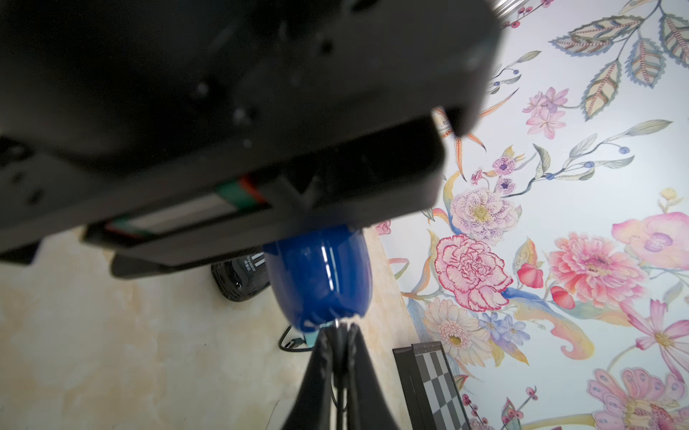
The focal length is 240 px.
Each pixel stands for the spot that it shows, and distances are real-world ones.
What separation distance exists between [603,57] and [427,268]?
0.502 metres

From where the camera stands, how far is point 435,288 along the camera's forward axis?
557mm

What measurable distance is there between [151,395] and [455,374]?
568 millimetres

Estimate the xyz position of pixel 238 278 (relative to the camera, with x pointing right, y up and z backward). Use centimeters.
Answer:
(-8.7, -6.0, -21.4)

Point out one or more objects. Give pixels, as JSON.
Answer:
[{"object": "thin cord", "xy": [293, 350]}, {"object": "electric shaver", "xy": [320, 278]}]

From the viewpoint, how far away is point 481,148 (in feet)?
1.762

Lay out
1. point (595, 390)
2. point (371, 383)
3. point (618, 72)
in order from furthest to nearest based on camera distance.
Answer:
1. point (618, 72)
2. point (595, 390)
3. point (371, 383)

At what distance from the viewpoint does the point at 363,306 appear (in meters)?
0.077

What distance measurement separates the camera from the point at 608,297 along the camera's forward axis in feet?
1.354

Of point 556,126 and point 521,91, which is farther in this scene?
point 521,91

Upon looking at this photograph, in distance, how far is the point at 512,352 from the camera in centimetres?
47.2

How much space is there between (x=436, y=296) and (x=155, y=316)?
53.6cm

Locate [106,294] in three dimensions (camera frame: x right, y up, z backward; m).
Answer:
(-0.154, -0.055, -0.161)

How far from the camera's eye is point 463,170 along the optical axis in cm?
55.2

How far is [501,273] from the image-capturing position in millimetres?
494

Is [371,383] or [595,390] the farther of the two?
[595,390]

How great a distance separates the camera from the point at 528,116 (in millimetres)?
499

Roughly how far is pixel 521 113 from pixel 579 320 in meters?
0.383
